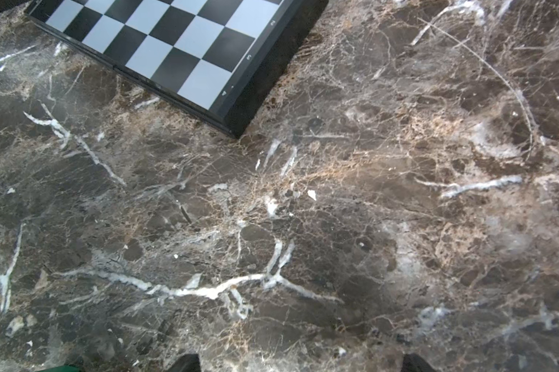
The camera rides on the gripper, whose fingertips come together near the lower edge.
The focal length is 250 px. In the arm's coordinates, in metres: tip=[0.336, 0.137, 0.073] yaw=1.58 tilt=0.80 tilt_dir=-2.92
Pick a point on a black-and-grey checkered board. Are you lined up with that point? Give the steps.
Black-and-grey checkered board: at (179, 37)
Going straight down, the gripper lands at: (321, 343)
Gap right in the picture: about -0.107 m
Gap up in the picture: about 0.214 m
Picture right, in the arm's axes = (cos(yaw), sin(yaw)) = (cos(1.58), sin(1.58)) = (-0.009, 1.000)
Picture up, in the arm's axes = (-sin(yaw), cos(yaw)) = (-1.000, -0.009)
Move = gap right * picture right + gap up * picture up = -0.107 * (-0.009, 1.000) + 0.214 * (-1.000, -0.009) = (-0.213, -0.109) m
Goal = tip + move = (0.336, 0.137) + (-0.213, -0.109) = (0.123, 0.028) m
Distance to move = sqrt((-0.213)^2 + (-0.109)^2) = 0.239 m
Lined up (within 0.02 m)? 0.239 >= 0.02, so no
